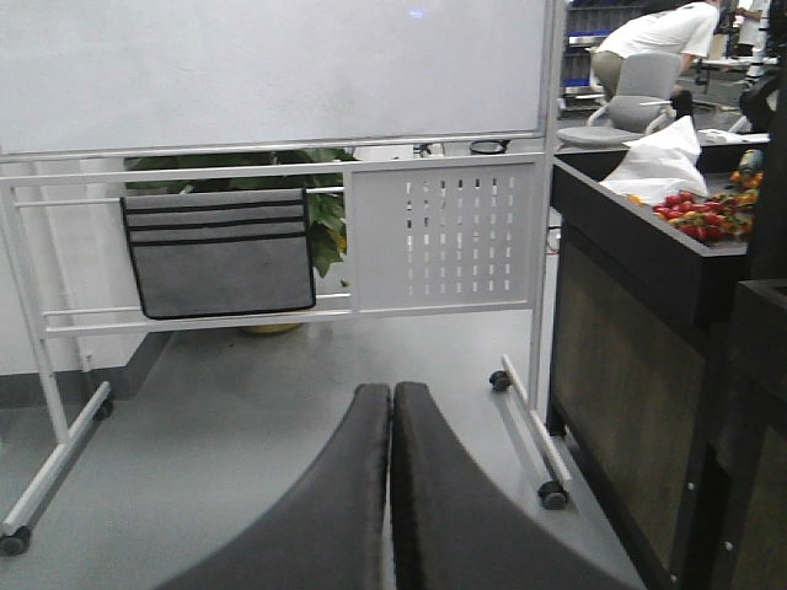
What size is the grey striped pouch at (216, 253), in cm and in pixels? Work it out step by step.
Actual span ≈ 39.4 cm
Opposite edges: (131, 258), (308, 248)
Span in the image = √((308 - 131)² + (258 - 248)²) = 177 px
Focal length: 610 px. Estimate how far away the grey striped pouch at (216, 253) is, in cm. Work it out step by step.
Depth = focal length × actual span / span in the image = 610 × 39.4 / 177 = 135.8 cm
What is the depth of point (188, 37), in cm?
121.5
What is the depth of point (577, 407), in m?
1.478
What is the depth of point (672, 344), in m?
1.041
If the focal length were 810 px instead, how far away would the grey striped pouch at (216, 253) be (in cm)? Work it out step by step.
Depth = focal length × actual span / span in the image = 810 × 39.4 / 177 = 180.3 cm
